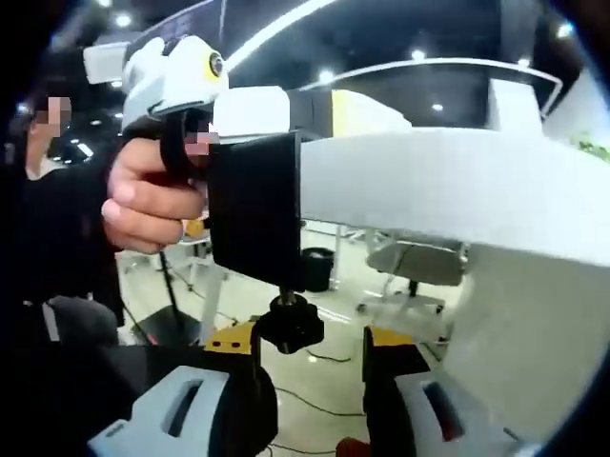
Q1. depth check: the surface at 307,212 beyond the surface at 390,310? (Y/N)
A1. N.

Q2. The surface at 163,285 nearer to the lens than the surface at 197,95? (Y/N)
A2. N.

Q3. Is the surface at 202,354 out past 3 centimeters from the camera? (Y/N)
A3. Y.

